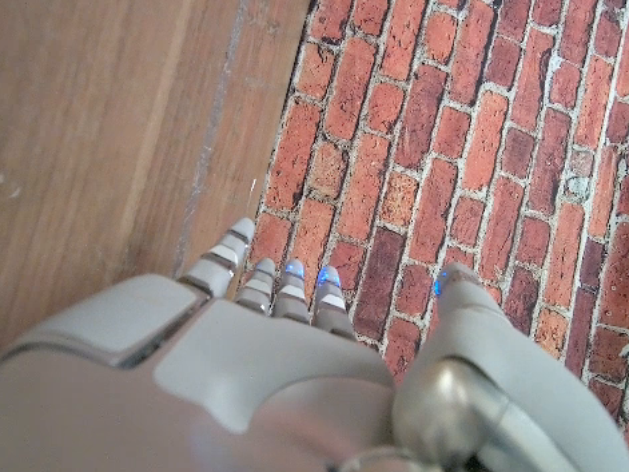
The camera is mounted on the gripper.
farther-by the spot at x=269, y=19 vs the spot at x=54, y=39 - 23.4 cm
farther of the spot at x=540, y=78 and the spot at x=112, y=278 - the spot at x=540, y=78
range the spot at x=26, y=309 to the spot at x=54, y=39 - 9.9 cm
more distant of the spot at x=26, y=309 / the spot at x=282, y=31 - the spot at x=282, y=31
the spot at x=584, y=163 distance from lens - 56.8 cm
